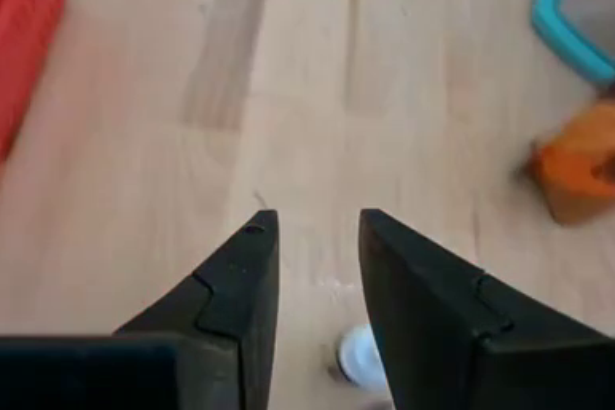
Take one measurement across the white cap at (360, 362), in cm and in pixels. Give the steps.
Physical span ≈ 1.9 cm
Opposite edges: (350, 330), (369, 390)
Apparent span = √((369 - 350)² + (390 - 330)²) = 63 px
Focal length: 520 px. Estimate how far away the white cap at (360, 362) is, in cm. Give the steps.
Distance from the camera = focal length × physical span / apparent span = 520 × 1.9 / 63 = 15.7 cm
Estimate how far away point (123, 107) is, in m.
0.23
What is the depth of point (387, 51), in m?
0.25
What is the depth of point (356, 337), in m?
0.16
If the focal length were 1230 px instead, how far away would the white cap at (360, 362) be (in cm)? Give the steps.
Distance from the camera = focal length × physical span / apparent span = 1230 × 1.9 / 63 = 37.1 cm
